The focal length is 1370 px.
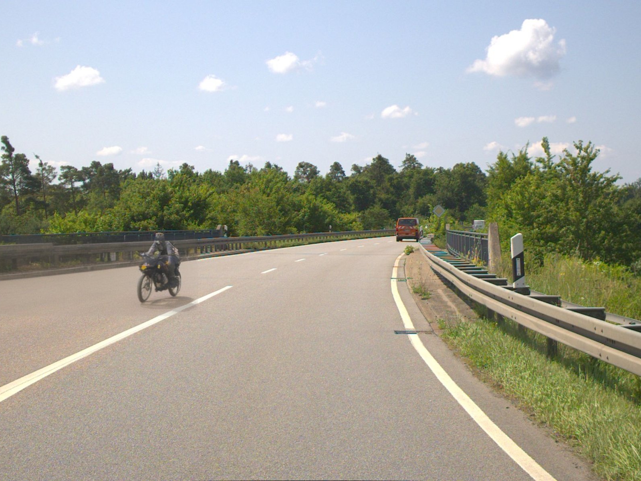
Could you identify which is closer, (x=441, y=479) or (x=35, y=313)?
(x=441, y=479)

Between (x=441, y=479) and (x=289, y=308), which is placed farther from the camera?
(x=289, y=308)

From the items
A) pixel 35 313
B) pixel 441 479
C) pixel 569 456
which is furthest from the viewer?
pixel 35 313

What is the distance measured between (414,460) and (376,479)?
0.72 metres

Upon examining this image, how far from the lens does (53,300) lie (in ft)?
83.4

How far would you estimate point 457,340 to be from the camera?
1715cm

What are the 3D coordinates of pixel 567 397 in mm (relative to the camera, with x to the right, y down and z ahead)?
(1907, 1206, 10641)

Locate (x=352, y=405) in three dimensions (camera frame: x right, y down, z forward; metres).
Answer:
(0.27, 1.35, 11.34)

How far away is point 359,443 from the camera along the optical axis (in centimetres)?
941

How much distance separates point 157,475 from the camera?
8.27m

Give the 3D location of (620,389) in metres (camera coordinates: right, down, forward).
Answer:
(2.37, 1.17, 10.90)

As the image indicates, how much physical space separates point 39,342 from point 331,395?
5926mm

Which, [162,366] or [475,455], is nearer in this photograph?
[475,455]

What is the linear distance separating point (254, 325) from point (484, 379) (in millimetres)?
6725

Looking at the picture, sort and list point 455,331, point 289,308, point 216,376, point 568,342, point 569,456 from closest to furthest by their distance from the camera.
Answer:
1. point 569,456
2. point 568,342
3. point 216,376
4. point 455,331
5. point 289,308

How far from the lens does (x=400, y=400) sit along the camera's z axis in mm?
11746

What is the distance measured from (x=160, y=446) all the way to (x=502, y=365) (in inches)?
200

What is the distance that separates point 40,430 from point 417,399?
11.3 feet

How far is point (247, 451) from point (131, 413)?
1.93 meters

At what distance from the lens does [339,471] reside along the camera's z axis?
27.5ft

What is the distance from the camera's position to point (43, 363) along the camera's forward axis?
14397mm

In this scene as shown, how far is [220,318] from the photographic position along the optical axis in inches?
823

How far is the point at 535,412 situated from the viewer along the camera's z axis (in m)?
10.9
